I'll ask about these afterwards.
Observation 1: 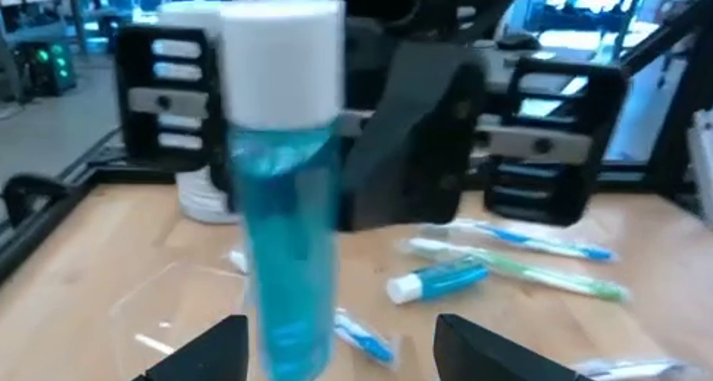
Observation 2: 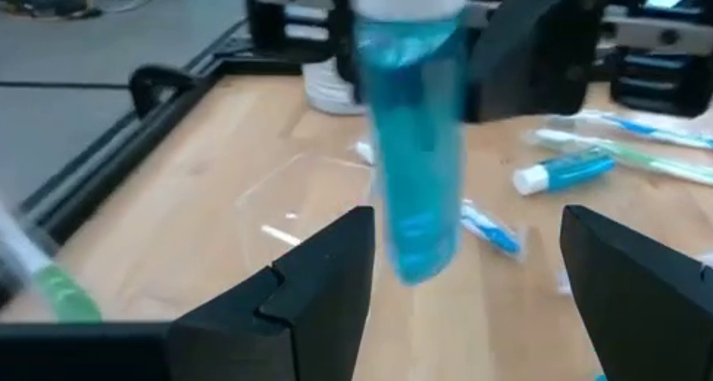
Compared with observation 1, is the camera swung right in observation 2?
No.
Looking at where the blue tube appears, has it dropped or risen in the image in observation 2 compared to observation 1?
Risen.
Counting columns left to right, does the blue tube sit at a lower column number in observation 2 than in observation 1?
No.
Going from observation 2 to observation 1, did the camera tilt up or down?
Up.
